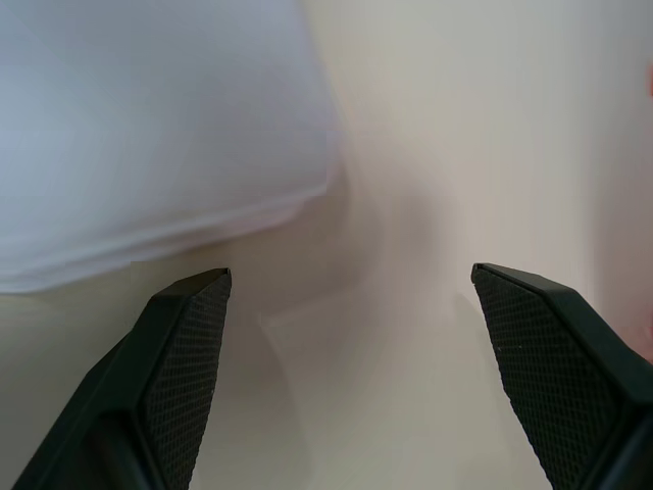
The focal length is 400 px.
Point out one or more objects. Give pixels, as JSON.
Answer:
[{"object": "box", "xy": [154, 134]}]

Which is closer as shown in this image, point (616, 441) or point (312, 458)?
point (616, 441)

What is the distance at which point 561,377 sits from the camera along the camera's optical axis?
6.6 centimetres

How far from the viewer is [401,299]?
124mm

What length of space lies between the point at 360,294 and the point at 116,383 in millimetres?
76

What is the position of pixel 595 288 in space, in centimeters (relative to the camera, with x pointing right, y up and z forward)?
(10.8, -1.7, 15.6)

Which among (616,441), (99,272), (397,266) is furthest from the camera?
(397,266)

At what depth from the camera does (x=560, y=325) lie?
67mm

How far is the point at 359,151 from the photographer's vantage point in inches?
4.98

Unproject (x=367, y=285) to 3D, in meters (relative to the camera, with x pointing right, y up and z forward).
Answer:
(0.014, -0.012, 0.122)

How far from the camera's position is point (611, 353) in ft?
0.200

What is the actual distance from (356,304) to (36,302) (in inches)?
3.12

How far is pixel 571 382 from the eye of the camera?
0.064 m

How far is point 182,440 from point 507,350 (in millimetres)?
67

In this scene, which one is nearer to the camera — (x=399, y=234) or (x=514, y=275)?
(x=514, y=275)

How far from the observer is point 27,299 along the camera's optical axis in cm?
8.3

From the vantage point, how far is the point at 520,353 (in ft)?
0.260

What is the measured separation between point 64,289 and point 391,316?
8.5 cm
